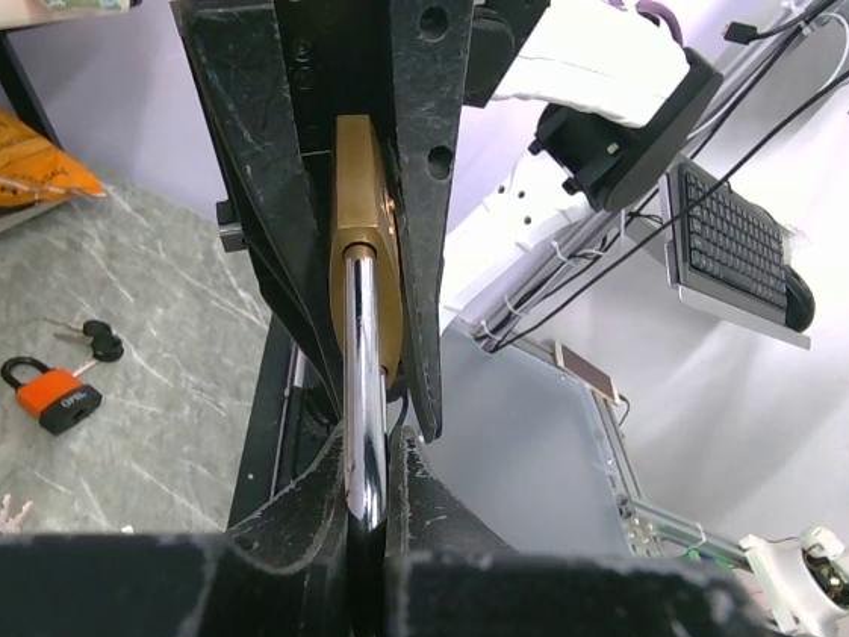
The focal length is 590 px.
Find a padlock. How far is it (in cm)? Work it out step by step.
Location: (58, 400)
Edge pixels: (26, 410), (65, 370)
Apparent span = √((65 - 26)² + (410 - 370)²) = 56 px
True span ≈ 4.1 cm
Depth = focal length × true span / apparent span = 590 × 4.1 / 56 = 43.2 cm
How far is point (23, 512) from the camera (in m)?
0.406
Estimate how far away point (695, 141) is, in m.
0.719
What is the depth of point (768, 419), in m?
1.249
